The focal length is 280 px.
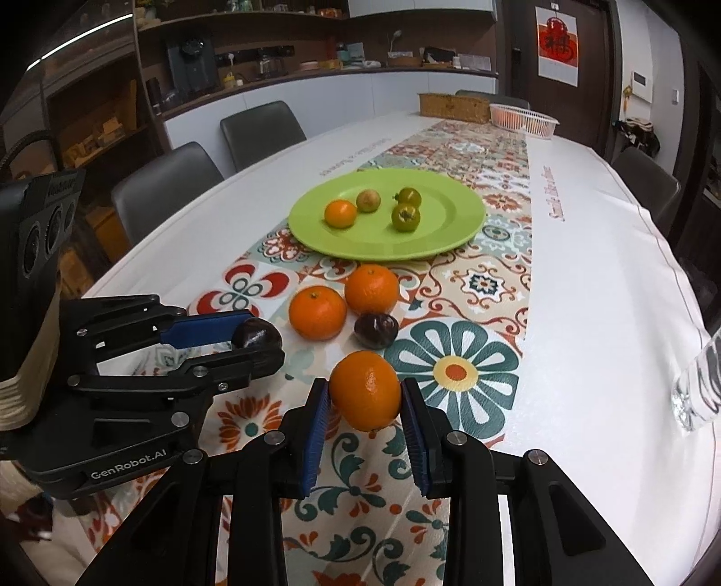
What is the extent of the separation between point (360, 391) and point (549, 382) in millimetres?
137

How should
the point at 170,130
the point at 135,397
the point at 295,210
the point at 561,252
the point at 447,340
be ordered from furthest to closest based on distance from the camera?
the point at 170,130, the point at 295,210, the point at 561,252, the point at 447,340, the point at 135,397

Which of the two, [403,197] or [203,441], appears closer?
[203,441]

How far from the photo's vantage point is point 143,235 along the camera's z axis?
628mm

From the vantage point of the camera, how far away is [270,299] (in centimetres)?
23.2

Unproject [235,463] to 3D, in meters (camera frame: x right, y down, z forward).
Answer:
(-0.039, 0.046, 0.067)

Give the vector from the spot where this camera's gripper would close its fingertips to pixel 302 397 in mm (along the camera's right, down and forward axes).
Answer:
(-41, 19, 38)

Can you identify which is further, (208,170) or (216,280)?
(208,170)

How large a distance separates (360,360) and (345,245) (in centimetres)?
15.8

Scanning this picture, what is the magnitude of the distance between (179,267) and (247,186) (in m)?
0.240

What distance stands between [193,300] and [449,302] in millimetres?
242

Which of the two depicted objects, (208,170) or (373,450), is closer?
(373,450)

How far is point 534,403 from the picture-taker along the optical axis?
0.146 meters

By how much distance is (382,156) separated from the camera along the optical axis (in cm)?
47.6

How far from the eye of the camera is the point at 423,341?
0.187 m

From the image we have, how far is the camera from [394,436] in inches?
5.72

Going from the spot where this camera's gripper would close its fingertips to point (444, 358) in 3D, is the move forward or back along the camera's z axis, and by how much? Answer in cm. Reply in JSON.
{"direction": "forward", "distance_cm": 4.8}

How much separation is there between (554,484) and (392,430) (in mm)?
106

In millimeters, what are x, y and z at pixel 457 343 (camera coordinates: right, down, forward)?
(64, 23, 183)

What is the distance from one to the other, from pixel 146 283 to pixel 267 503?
364 millimetres

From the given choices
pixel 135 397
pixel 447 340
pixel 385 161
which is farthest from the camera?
pixel 385 161

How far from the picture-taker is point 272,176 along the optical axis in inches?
18.50

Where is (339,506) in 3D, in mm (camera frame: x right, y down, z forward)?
(-13, 104, 120)

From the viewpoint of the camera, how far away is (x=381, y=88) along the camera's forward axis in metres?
1.536

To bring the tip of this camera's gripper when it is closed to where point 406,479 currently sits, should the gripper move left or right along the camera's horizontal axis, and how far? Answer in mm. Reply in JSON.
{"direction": "right", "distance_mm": 21}

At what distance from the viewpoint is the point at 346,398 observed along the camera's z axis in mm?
105

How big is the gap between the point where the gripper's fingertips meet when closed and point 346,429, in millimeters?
41
